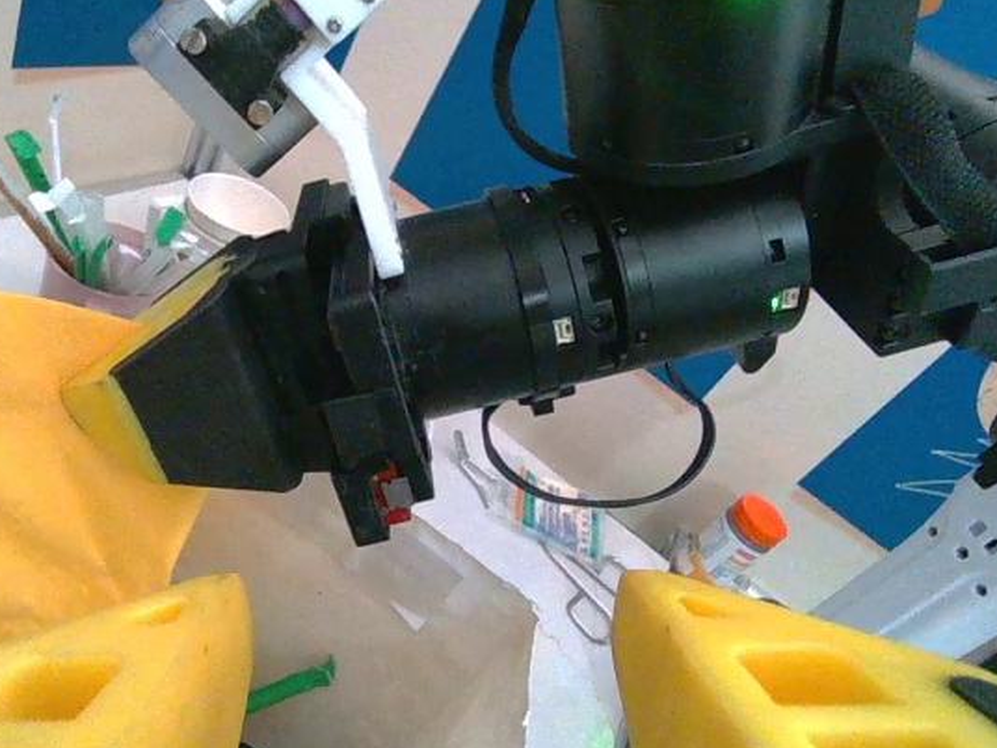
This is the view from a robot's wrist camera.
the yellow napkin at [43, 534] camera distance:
214 millimetres
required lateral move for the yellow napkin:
left
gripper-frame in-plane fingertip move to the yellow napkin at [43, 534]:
113 millimetres left and 73 millimetres down
